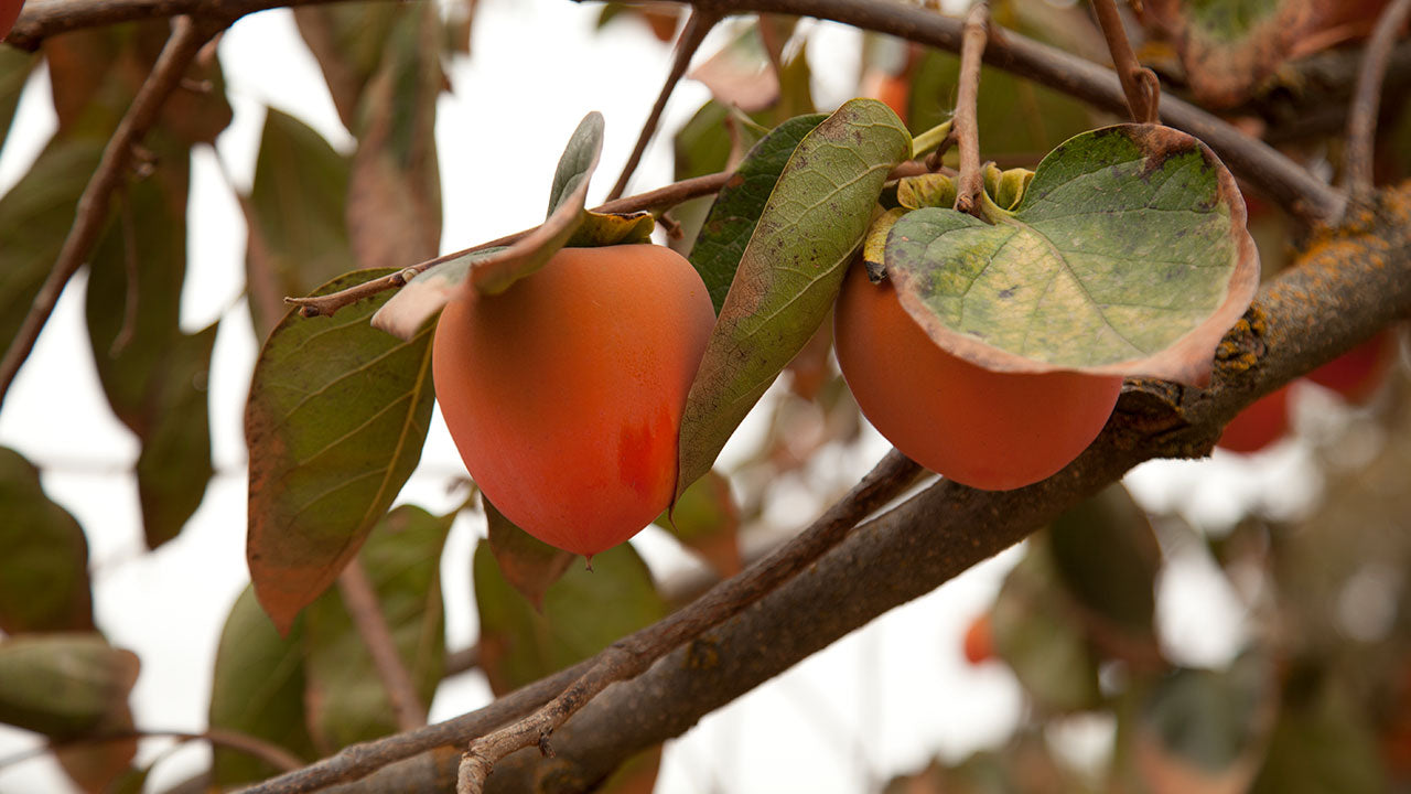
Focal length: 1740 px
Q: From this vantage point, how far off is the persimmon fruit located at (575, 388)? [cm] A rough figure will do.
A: From where the picture was taken, the persimmon fruit located at (575, 388) is about 41 cm away.
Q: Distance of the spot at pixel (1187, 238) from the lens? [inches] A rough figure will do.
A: The depth of the spot at pixel (1187, 238) is 15 in.
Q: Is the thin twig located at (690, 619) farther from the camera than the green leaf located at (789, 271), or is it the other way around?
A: In terms of distance to the camera, between the thin twig located at (690, 619) and the green leaf located at (789, 271) the larger belongs to the thin twig.
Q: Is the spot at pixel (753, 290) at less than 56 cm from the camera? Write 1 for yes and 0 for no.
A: 1
